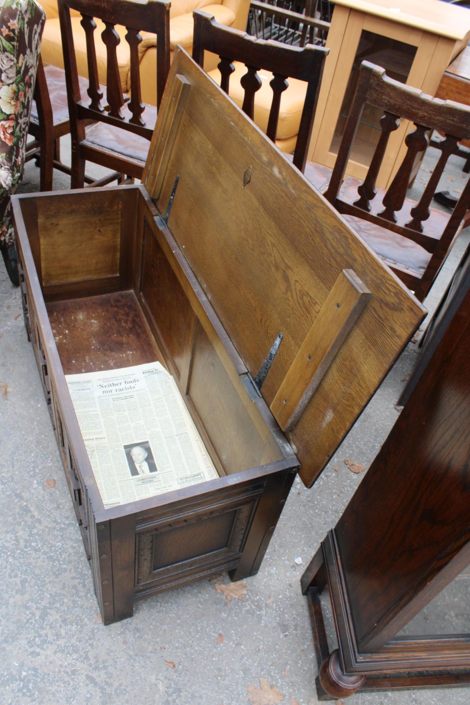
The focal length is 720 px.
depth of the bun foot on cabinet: 1.68 m.
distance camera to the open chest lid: 1.66 m.
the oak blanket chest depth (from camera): 1.84 m.
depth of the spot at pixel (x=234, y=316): 1.79 m.
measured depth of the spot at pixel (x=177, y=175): 2.07 m.
